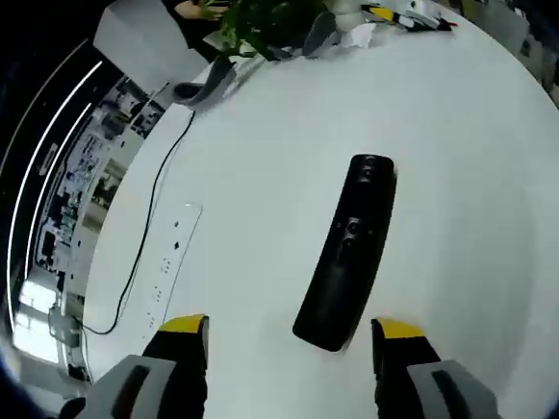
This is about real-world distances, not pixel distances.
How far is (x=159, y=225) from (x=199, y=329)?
0.871 feet

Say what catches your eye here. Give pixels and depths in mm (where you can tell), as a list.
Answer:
- worktop (474, 164)
- remote (349, 250): 130 mm

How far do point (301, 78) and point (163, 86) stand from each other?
225.9 centimetres

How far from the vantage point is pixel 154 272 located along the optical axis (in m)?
0.255

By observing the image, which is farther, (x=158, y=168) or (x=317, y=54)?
(x=158, y=168)

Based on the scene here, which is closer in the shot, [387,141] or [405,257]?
[405,257]

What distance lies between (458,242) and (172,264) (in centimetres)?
31.2

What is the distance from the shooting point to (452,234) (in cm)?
11.2

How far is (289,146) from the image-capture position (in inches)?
8.94

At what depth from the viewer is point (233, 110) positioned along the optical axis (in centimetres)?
34.2

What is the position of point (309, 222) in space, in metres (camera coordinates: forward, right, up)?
(0.175, 0.026, -0.011)

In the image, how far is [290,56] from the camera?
0.351m

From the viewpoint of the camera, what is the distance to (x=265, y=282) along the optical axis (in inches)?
6.71

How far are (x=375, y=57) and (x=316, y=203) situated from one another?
0.962ft

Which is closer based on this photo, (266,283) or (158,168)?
(266,283)

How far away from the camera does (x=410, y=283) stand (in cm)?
11.6

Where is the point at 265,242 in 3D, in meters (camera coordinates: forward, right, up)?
(0.188, -0.014, -0.031)

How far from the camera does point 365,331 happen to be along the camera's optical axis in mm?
117
